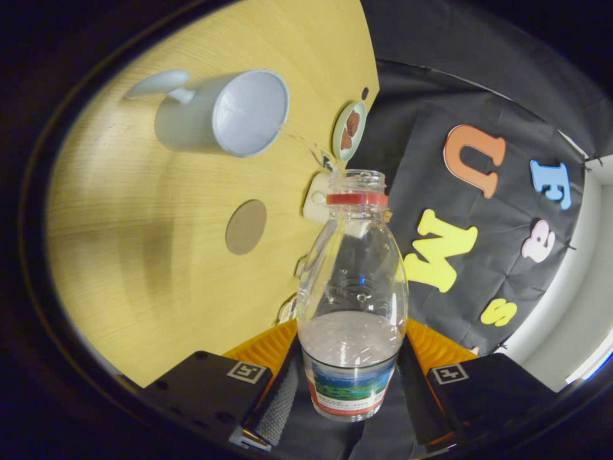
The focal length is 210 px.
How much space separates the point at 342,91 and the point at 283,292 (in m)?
0.746

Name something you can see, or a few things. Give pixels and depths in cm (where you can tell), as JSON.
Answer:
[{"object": "pale wood-grain table", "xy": [128, 243]}, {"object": "flat round brown coaster", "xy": [246, 227], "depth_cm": 39.1}, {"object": "smooth grey-white handled cup", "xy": [223, 115]}]

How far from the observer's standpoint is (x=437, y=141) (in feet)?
2.127

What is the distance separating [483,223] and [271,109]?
930 mm

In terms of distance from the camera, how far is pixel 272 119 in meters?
0.153

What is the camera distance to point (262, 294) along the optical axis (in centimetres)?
57.5

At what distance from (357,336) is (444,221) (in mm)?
820

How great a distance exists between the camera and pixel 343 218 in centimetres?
10.1

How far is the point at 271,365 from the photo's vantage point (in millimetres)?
82

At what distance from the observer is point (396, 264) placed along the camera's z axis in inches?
3.74

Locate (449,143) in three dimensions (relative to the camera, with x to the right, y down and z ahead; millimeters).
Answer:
(550, -420, 634)

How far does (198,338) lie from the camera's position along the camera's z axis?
35.6cm

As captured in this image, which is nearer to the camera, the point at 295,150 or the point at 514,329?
the point at 295,150

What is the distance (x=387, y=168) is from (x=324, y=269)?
761mm

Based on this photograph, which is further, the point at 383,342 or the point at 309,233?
the point at 309,233

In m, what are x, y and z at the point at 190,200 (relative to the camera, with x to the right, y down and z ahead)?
(-0.160, -0.046, 0.252)

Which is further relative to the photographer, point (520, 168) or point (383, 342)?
point (520, 168)

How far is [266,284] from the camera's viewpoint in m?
0.576
